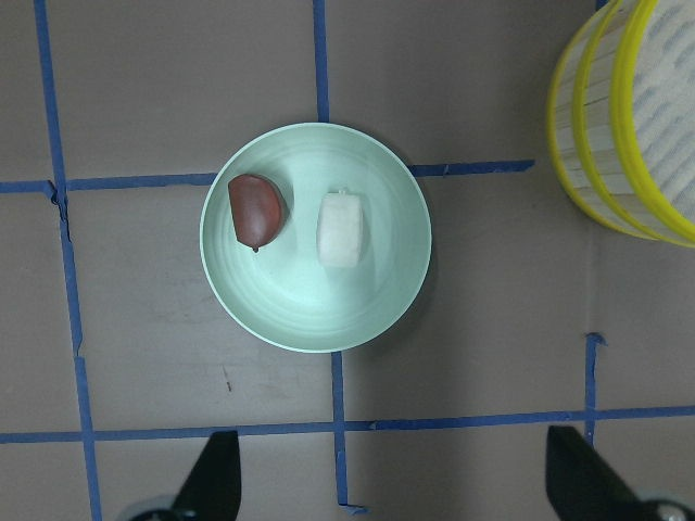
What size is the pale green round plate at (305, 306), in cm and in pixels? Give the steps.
Real size ≈ 19.9 cm
Edge pixels: (200, 237), (430, 237)
Size in the image = 430 - 200 = 230 px
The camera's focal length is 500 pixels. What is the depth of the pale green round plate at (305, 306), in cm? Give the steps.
Depth = focal length * real size / size in the image = 500 * 19.9 / 230 = 43.3 cm
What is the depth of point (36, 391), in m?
0.479
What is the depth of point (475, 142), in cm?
45.0
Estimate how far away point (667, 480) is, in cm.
49.5
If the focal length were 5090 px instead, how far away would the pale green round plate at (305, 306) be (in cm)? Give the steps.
Depth = focal length * real size / size in the image = 5090 * 19.9 / 230 = 440.4 cm
